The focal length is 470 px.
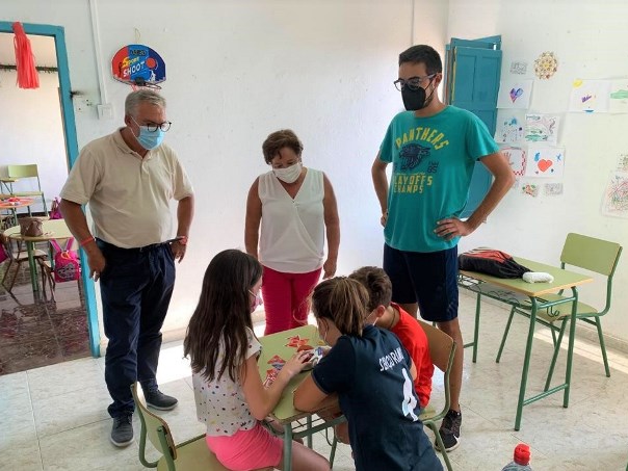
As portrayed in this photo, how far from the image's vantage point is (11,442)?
235cm

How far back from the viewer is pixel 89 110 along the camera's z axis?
291cm

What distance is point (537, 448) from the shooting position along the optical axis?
2.28 m

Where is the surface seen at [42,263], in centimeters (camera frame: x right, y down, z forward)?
(-249, 26, 435)

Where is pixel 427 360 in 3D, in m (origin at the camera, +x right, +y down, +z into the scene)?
(0.43, 0.47, 1.79)

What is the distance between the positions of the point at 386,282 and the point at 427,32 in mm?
3123

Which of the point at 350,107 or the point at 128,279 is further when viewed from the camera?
the point at 350,107

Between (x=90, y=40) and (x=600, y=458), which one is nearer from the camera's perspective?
(x=600, y=458)

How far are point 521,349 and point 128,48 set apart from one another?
3264mm

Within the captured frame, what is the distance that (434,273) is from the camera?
2.16 metres

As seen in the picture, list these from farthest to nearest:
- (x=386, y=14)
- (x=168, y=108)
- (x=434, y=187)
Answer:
1. (x=386, y=14)
2. (x=168, y=108)
3. (x=434, y=187)

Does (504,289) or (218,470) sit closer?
(218,470)

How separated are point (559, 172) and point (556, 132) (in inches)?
11.4

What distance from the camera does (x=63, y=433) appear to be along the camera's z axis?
2424 mm

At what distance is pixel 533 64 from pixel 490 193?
2013 millimetres

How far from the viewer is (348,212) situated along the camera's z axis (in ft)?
13.3

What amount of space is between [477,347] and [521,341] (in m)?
0.37

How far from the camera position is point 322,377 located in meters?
1.35

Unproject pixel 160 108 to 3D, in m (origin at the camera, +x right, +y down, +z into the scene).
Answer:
(-0.70, -0.58, 2.17)

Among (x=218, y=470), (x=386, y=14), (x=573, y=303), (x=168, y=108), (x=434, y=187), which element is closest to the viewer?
(x=218, y=470)

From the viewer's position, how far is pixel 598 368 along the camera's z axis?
3015mm

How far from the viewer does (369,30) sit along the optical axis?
379 cm

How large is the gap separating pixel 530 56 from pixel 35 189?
26.4 ft
